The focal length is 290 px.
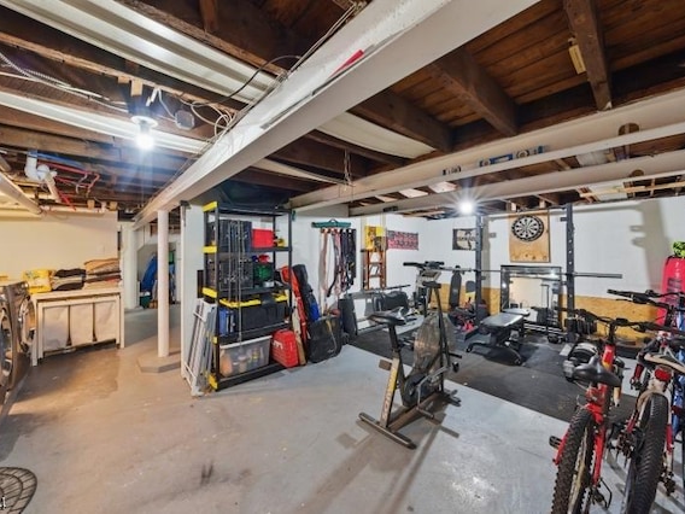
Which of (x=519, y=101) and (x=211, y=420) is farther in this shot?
(x=211, y=420)

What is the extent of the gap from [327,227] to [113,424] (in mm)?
3524

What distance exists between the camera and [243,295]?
3.26 meters

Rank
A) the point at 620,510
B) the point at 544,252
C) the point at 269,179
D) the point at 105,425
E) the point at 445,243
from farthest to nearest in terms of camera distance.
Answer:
the point at 445,243
the point at 544,252
the point at 269,179
the point at 105,425
the point at 620,510

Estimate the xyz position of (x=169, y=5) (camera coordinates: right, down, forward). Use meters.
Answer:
(-0.55, -0.80, 0.89)

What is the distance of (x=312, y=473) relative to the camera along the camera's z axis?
1915mm

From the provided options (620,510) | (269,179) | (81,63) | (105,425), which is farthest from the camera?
(269,179)

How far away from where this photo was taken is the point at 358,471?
1.96 m

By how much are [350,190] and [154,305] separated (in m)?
6.97

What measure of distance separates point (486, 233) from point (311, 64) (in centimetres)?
625

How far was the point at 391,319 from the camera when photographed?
232cm

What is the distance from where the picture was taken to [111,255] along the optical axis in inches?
202

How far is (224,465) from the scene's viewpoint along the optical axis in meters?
1.96

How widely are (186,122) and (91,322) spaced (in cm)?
431

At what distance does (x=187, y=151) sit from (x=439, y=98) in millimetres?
1711

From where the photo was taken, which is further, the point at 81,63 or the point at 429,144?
the point at 429,144

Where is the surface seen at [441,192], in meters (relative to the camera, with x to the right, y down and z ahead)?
(1.18, -0.78, 3.54)

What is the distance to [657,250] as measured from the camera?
4725mm

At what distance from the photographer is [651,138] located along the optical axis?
157 cm

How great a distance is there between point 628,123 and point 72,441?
4.22 meters

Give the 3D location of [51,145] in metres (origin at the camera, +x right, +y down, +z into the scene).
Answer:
(-2.11, -0.81, 1.96)

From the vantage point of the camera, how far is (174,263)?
8181 millimetres

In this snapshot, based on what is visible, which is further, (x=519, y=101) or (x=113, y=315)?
(x=113, y=315)
